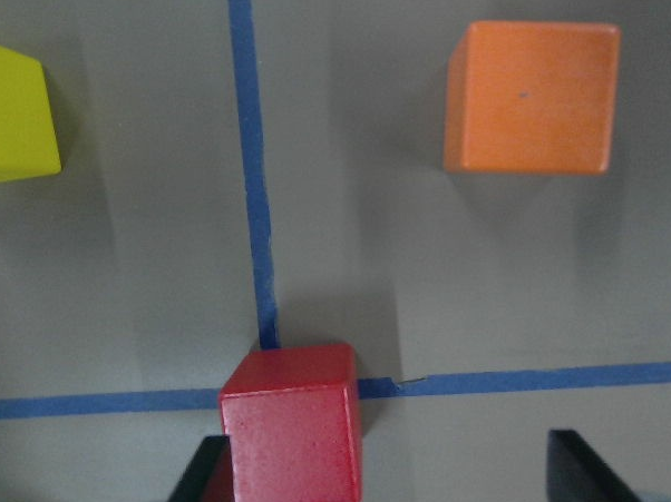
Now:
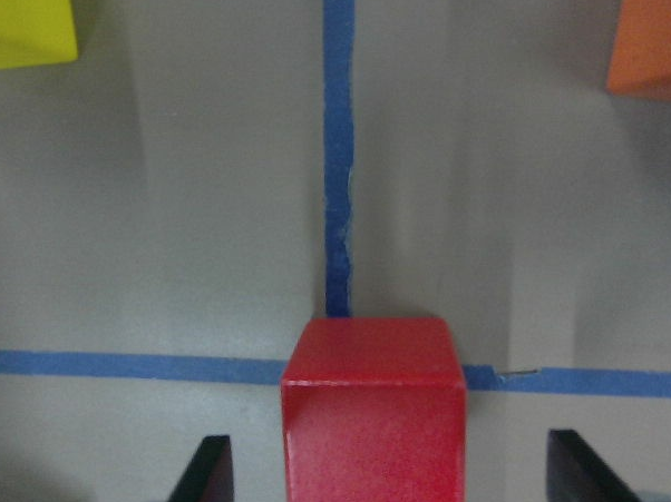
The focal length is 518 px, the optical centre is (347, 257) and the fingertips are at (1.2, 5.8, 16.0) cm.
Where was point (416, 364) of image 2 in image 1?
[317, 374]
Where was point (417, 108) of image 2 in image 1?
[313, 191]
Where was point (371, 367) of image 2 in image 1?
[285, 380]
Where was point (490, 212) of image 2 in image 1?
[375, 261]
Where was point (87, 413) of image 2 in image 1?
[76, 445]
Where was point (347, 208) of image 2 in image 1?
[269, 266]
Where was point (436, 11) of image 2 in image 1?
[319, 124]
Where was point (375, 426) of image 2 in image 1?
[291, 422]
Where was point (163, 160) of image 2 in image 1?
[128, 240]
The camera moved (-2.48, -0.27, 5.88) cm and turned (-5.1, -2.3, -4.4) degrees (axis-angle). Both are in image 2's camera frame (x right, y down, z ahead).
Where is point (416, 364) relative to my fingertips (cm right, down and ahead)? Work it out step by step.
In image 1: (317, 374)
Lens distortion: small
Corrected for the turn = (317, 374) rotated by (5.1, 2.3, 4.4) degrees = (331, 324)
Disparity in x = 331 - 416 = -85 px
Pixels from centre = 331 - 347 = -16 px
Depth = (focal length * move right - pixels from centre * move ahead) / disparity = (518 * (-2.48) - (-16) * 5.88) / (-85) = (-1284.64 - (-94.08)) / (-85) = -1190.56 / (-85) = 14.0 cm
Right of the camera = (x - centre x) * depth / focal length = (416 - 347) * 14.0 / 518 = 1.9 cm
Down from the camera = (y - centre y) * depth / focal length = (364 - 257) * 14.0 / 518 = 2.9 cm
From the fingertips = (right, down, depth) - fingertips = (1.9, 2.9, 14.0) - (1.2, 5.8, 16.0) = (0.7, -2.9, -2.0) cm
Would the fingertips close on that exact spot? no
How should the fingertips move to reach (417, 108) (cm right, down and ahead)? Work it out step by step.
In image 1: (313, 191)
Lens distortion: small
Corrected for the turn = (313, 191) rotated by (5.1, 2.3, 4.4) degrees = (340, 142)
Disparity in x = 340 - 417 = -77 px
Pixels from centre = 340 - 347 = -7 px
Depth = (focal length * move right - pixels from centre * move ahead) / disparity = (518 * (-2.48) - (-7) * 5.88) / (-77) = (-1284.64 - (-41.16)) / (-77) = -1243.48 / (-77) = 16.1 cm
Right of the camera = (x - centre x) * depth / focal length = (417 - 347) * 16.1 / 518 = 2.2 cm
Down from the camera = (y - centre y) * depth / focal length = (108 - 257) * 16.1 / 518 = -4.6 cm
From the fingertips = (right, down, depth) - fingertips = (2.2, -4.6, 16.1) - (1.2, 5.8, 16.0) = (1.0, -10.4, 0.1) cm
Would the fingertips close on that exact spot? no
